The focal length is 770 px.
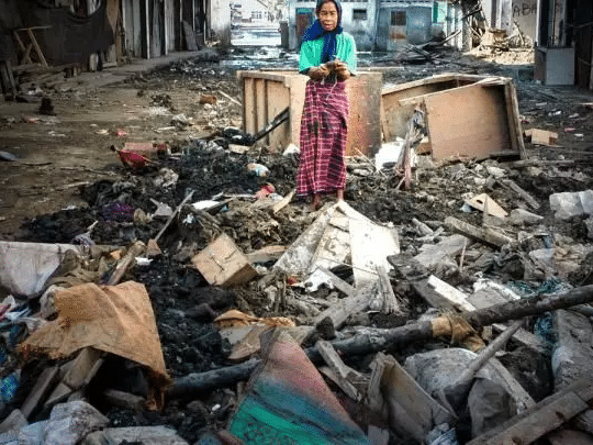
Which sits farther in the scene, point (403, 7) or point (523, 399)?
point (403, 7)

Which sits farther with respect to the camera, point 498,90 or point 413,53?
point 413,53

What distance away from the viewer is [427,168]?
8.60 m

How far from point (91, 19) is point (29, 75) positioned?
3.41m

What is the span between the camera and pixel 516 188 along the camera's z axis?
7.70 m

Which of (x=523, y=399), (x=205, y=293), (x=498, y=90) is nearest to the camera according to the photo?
(x=523, y=399)

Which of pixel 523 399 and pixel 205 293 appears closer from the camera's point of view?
pixel 523 399

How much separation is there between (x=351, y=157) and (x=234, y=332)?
16.8ft

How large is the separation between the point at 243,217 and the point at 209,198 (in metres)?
1.08

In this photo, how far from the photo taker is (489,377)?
11.0 feet

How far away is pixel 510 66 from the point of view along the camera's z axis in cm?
2560

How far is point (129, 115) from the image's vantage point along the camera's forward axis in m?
14.3

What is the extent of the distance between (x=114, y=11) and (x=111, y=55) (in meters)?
1.44

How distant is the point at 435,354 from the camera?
3.73 meters

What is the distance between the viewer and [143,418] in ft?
10.8

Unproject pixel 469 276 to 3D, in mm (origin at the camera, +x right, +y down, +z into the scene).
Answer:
(1170, 364, 5188)

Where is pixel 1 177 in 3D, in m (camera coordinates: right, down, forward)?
(-3.33, -0.51, 8.87)

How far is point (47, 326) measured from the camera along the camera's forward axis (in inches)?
144

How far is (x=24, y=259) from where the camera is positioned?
5.09 meters

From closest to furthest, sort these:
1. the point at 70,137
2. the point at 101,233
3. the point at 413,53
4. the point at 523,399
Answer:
the point at 523,399 < the point at 101,233 < the point at 70,137 < the point at 413,53

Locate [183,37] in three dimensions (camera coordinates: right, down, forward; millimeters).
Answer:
(-4755, -7806, 32934)

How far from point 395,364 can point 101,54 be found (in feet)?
68.1

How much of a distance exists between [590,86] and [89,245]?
16138mm
